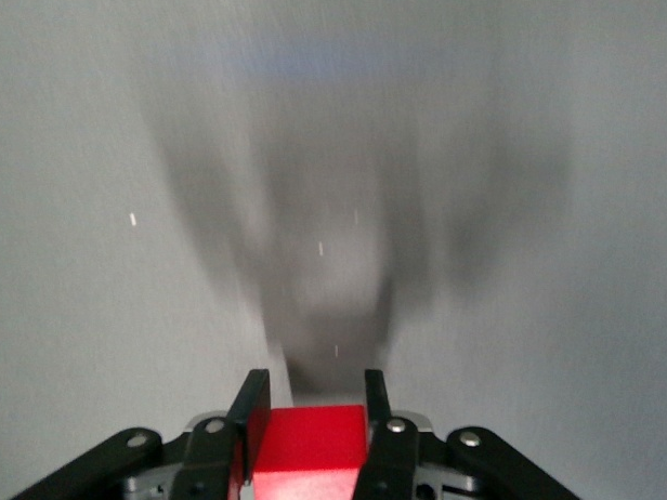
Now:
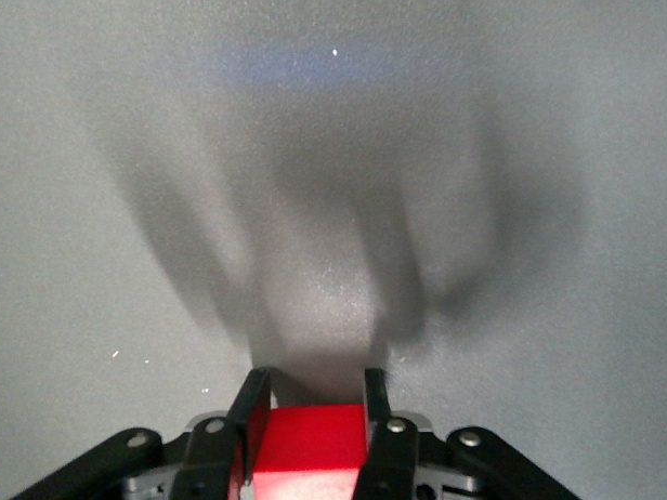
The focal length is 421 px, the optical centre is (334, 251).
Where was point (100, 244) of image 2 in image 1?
hidden
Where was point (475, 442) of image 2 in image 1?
on the gripper
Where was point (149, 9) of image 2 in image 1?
[214, 310]
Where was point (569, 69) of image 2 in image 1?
[477, 376]
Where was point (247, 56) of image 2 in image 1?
[275, 344]
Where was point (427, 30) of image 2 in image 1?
[393, 346]
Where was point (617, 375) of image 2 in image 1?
out of view
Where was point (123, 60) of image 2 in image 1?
[190, 333]
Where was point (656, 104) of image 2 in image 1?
[527, 400]
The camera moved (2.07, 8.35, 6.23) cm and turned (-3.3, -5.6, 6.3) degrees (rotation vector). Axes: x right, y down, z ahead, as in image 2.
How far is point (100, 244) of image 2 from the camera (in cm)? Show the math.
Same point in image 1: hidden, so can't triangulate
Depth by eye: about 14.1 cm
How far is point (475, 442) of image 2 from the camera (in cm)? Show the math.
Same point in image 1: it moves with the camera, so can't triangulate
Depth by eye: about 10.5 cm
